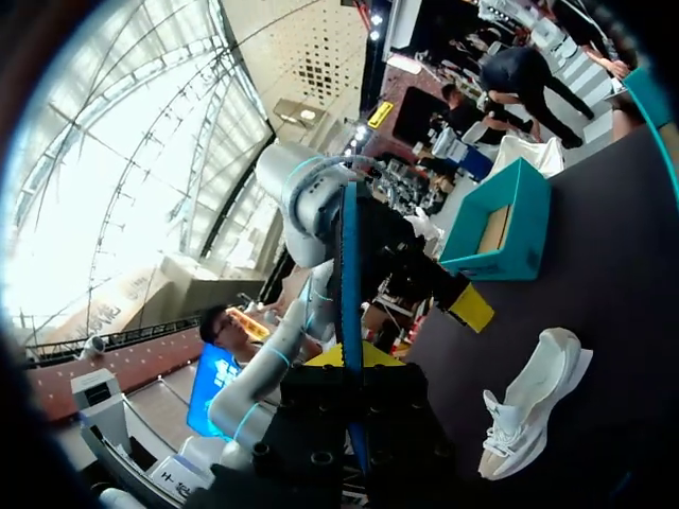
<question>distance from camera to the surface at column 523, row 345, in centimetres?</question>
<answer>That's 36.0 centimetres.</answer>
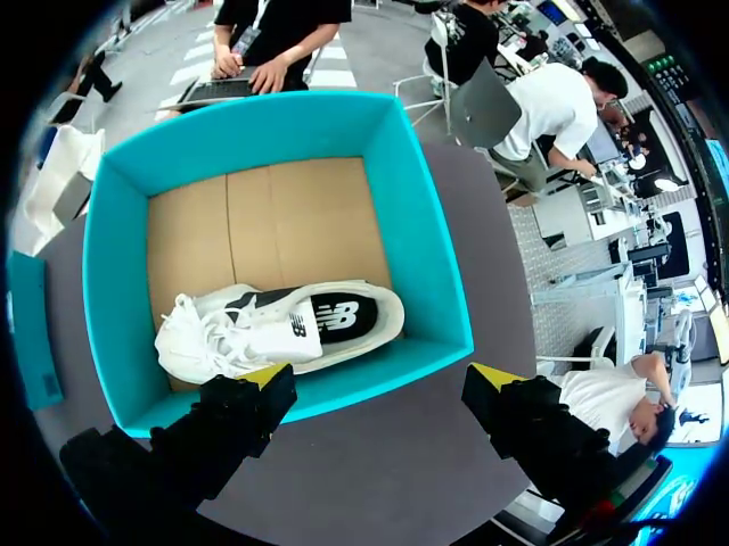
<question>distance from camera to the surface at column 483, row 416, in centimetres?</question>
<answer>That's 8.4 centimetres.</answer>
